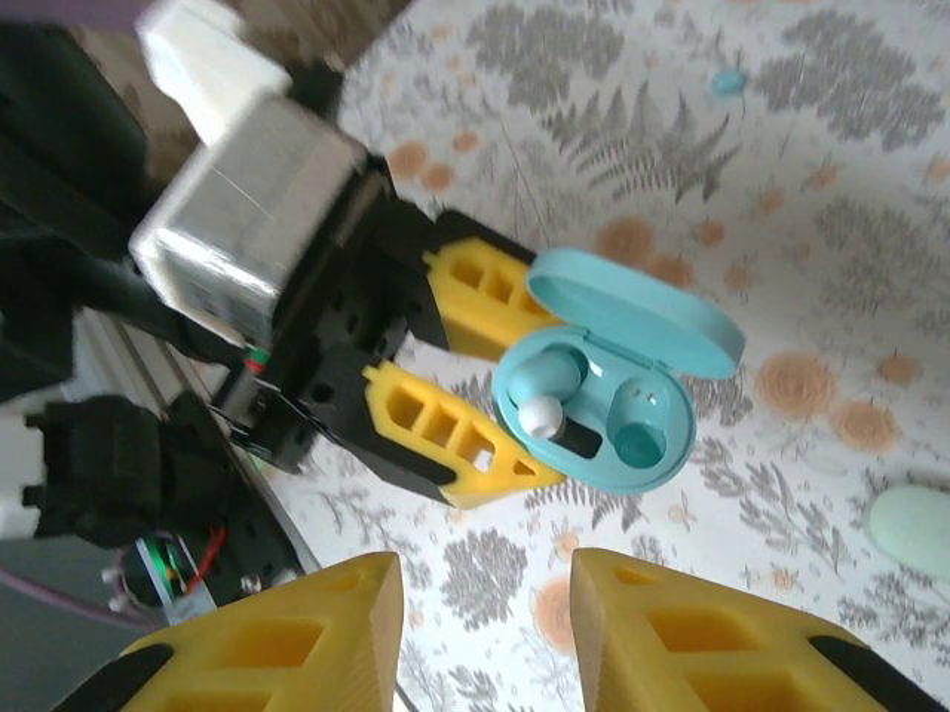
If you were moving the lid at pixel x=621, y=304 instead, would you move it right or left, as the camera sees it, to put it dead centre?
Options: right | left
Answer:
left
To find the lid in a copy of this photo flipped top-to-bottom, should you look on the left or right?
Options: left | right
Answer:
right
